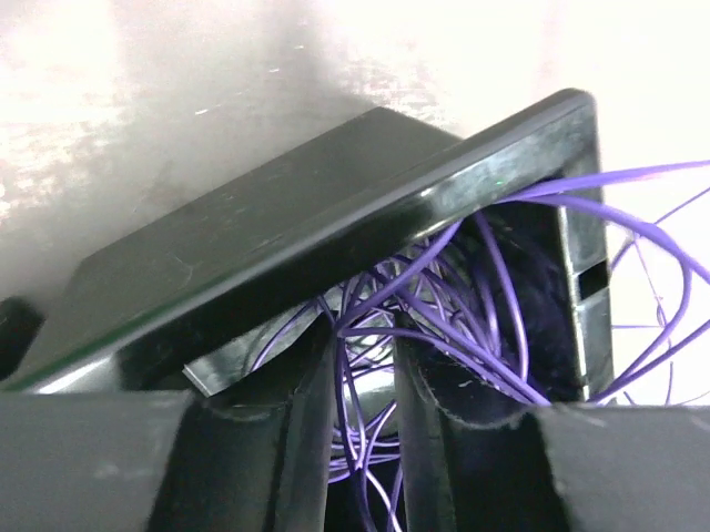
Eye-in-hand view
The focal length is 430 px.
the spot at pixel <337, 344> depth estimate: 13.2 centimetres
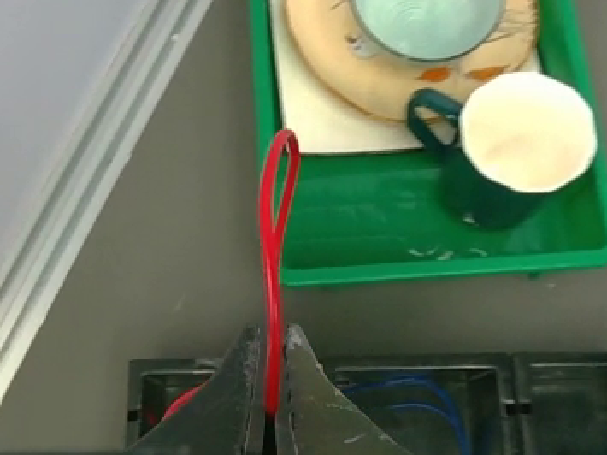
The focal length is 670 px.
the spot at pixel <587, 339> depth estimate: 50.6 centimetres
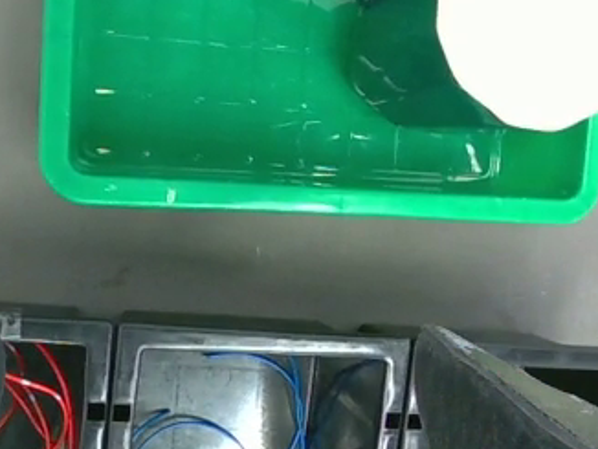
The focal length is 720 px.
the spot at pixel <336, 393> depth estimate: 34.2 centimetres
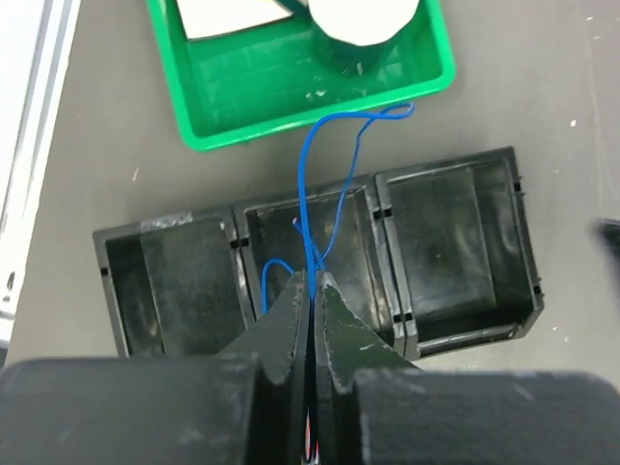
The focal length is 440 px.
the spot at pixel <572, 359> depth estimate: 45.2 centimetres
